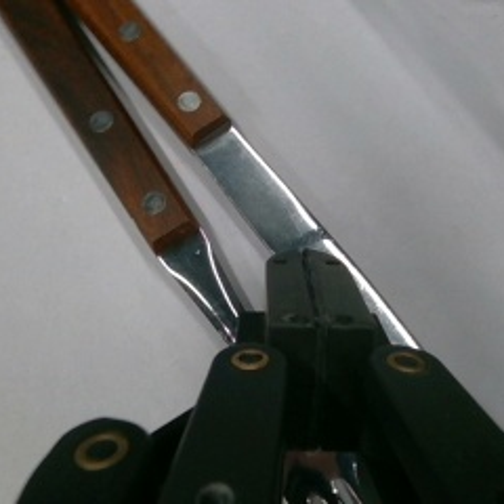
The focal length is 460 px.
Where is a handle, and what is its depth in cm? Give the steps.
Pixel: (66, 74)
Edges: (76, 129), (119, 101)
Size in the image = sqrt((119 - 76)^2 + (129 - 101)^2) = 51 px
True size: about 1.3 cm
Distance = focal length * true size / size in the image = 460 * 1.3 / 51 = 11.7 cm
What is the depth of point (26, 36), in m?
0.128
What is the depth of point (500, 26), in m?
0.133
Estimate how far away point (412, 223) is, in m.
0.116
